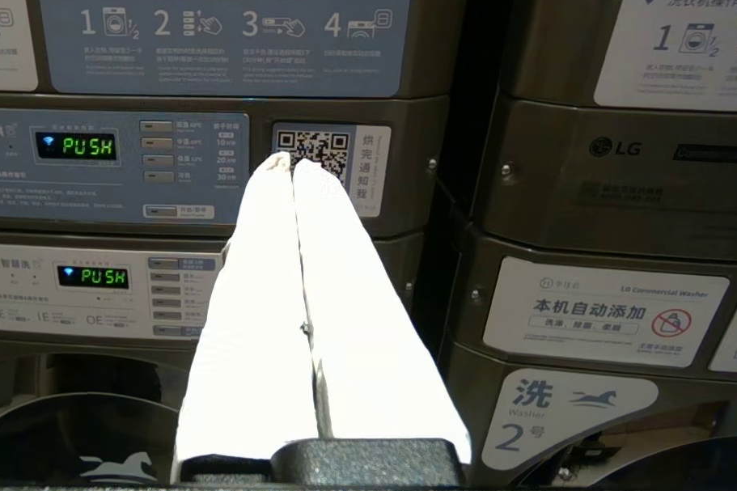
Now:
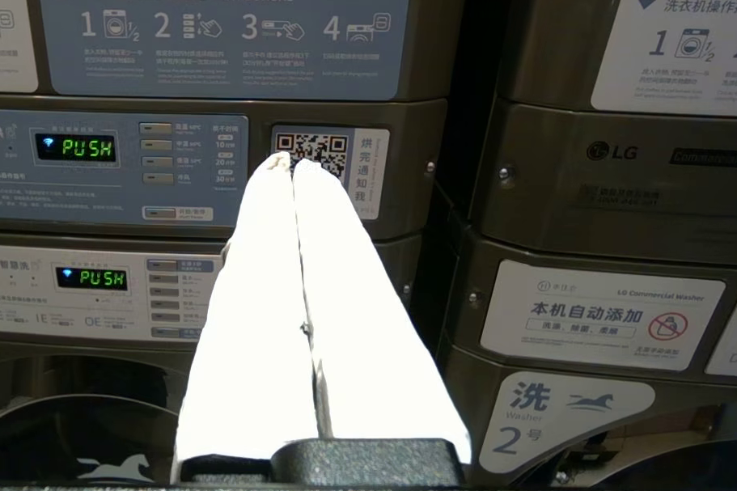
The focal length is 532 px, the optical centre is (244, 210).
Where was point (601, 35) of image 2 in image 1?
[604, 31]
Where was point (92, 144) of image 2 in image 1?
[93, 142]
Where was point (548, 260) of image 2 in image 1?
[551, 256]
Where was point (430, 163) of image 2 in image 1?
[432, 160]
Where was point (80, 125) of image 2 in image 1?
[80, 124]
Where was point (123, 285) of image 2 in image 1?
[124, 283]
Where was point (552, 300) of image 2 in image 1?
[554, 297]
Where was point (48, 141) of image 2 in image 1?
[49, 139]
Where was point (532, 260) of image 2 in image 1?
[535, 257]
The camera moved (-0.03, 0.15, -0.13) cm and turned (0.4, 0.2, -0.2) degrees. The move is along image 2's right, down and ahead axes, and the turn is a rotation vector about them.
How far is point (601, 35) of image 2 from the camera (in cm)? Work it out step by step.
In image 1: (604, 31)
Lens distortion: small
With the camera's turn undone = (604, 31) rotated by (-0.4, -0.2, 0.2) degrees = (601, 37)
Disparity in y = 37 - 35 = 2 px, too small to triangulate
Depth ≈ 40.2 cm
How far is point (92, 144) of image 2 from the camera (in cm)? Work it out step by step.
In image 1: (93, 142)
Lens distortion: small
With the camera's turn undone = (93, 142) rotated by (-0.4, -0.2, 0.2) degrees = (91, 145)
Disparity in x = 91 - 92 = -1 px, too small to triangulate
Depth ≈ 45.9 cm
